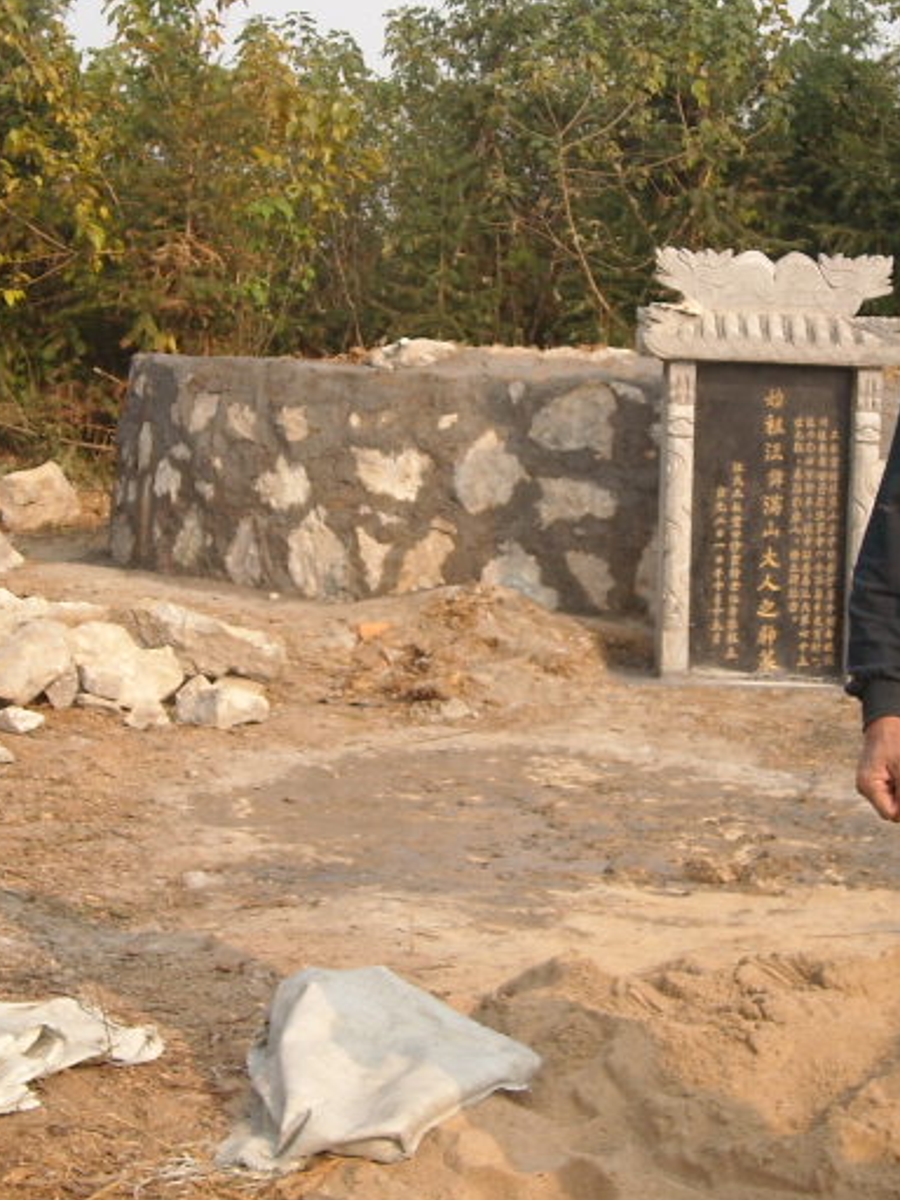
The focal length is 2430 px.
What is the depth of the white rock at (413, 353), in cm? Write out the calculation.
Edges: (367, 356), (459, 348)
Actual size ~ 38.9 cm
Apparent size = sqrt((459 - 367)**2 + (356 - 348)**2) = 92 px
Depth = focal length * actual size / apparent size = 2430 * 38.9 / 92 = 1027.5 cm
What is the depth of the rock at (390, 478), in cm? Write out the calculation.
Edges: (353, 462), (429, 462)
Actual size ~ 24.9 cm
Apparent size = 429 - 353 = 76 px
Depth = focal length * actual size / apparent size = 2430 * 24.9 / 76 = 796.1 cm
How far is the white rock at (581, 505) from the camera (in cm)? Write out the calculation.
Edges: (533, 508), (616, 498)
Actual size ~ 30.7 cm
Apparent size = sqrt((616 - 533)**2 + (508 - 498)**2) = 84 px
Depth = focal length * actual size / apparent size = 2430 * 30.7 / 84 = 888.1 cm
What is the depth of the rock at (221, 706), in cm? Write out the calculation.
Edges: (175, 697), (271, 709)
Actual size ~ 28.2 cm
Apparent size = sqrt((271 - 175)**2 + (709 - 697)**2) = 97 px
Depth = focal length * actual size / apparent size = 2430 * 28.2 / 97 = 706.5 cm
